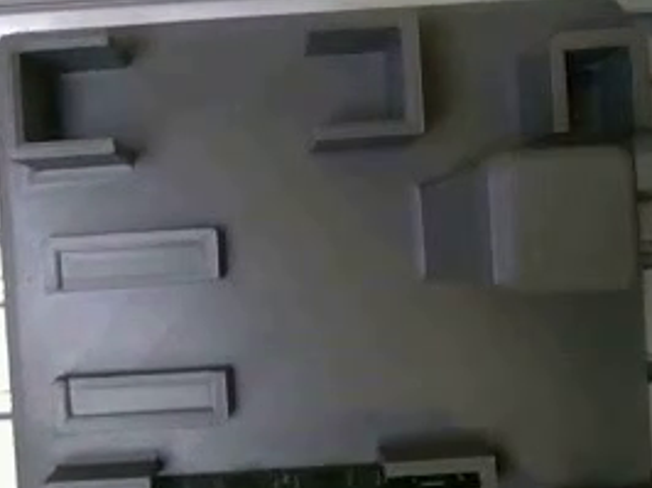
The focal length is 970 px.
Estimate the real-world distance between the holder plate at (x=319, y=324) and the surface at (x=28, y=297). 9.9 centimetres.
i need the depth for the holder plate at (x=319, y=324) 32.7 centimetres.
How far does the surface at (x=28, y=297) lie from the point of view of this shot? 32.1 centimetres.
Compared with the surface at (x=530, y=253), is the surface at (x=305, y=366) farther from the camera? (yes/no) Yes.
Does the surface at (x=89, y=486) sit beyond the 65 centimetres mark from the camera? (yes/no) No.
